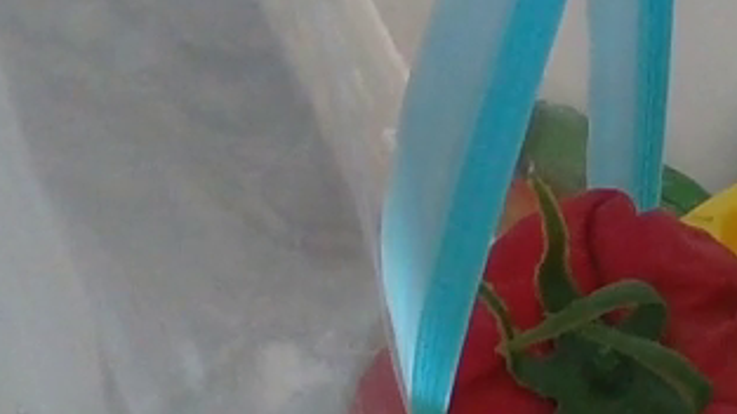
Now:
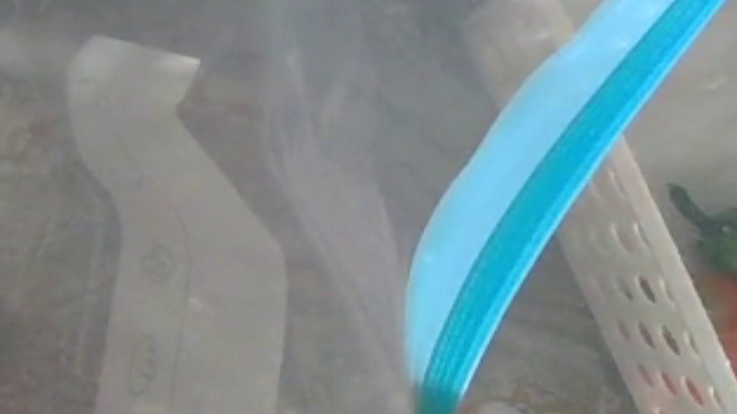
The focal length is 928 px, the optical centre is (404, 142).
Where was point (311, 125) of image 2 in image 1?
[27, 30]
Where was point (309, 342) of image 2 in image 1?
[41, 291]
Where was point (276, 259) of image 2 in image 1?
out of view
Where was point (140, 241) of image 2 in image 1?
out of view
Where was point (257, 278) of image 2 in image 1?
out of view
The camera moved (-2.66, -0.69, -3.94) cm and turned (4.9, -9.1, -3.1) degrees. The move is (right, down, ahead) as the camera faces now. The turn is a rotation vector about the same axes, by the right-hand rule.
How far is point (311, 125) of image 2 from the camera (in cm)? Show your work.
In image 1: (27, 30)
Lens distortion: small
With the camera's turn undone = (27, 30) rotated by (-4.9, 9.1, 3.1) degrees = (196, 98)
Disparity in x = 196 - 311 = -115 px
Pixels from centre = 196 - 404 = -208 px
Depth = (focal length × move right - pixels from centre × move ahead) / disparity = (928 × (-2.66) - (-208) × (-3.94)) / (-115) = (-2468.48 - 819.52) / (-115) = -3288 / (-115) = 28.6 cm
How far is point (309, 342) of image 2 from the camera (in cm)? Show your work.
In image 1: (41, 291)
Lens distortion: small
With the camera's turn undone = (41, 291) rotated by (-4.9, 9.1, 3.1) degrees = (189, 349)
Disparity in x = 189 - 309 = -120 px
Pixels from centre = 189 - 404 = -215 px
Depth = (focal length × move right - pixels from centre × move ahead) / disparity = (928 × (-2.66) - (-215) × (-3.94)) / (-120) = (-2468.48 - 847.1) / (-120) = -3315.58 / (-120) = 27.6 cm
